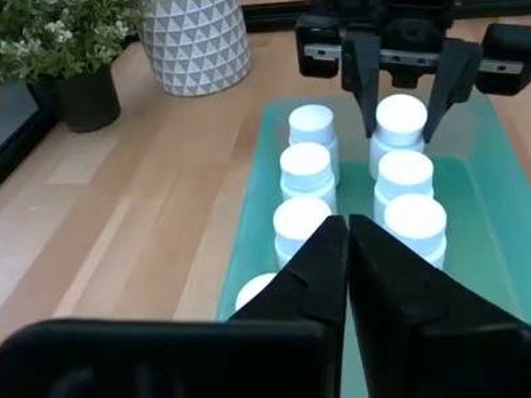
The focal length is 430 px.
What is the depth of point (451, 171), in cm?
38.7
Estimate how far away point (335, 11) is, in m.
0.666
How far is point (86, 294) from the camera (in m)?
0.331
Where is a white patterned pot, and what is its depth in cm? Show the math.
Position in the image: (192, 32)
Opposite edges: (149, 58), (243, 22)
Span in the image = √((243 − 149)² + (58 − 22)²) = 101 px
Real span ≈ 12.3 cm
Depth = focal length × real span / span in the image = 430 × 12.3 / 101 = 52.4 cm
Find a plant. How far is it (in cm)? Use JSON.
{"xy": [35, 15], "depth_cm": 39.3}
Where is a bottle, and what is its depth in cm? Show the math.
Position in the image: (400, 111)
Opposite edges: (373, 134), (422, 139)
Span in the image = √((422 − 373)² + (139 − 134)²) = 49 px
Real span ≈ 3.5 cm
Depth = focal length × real span / span in the image = 430 × 3.5 / 49 = 30.7 cm
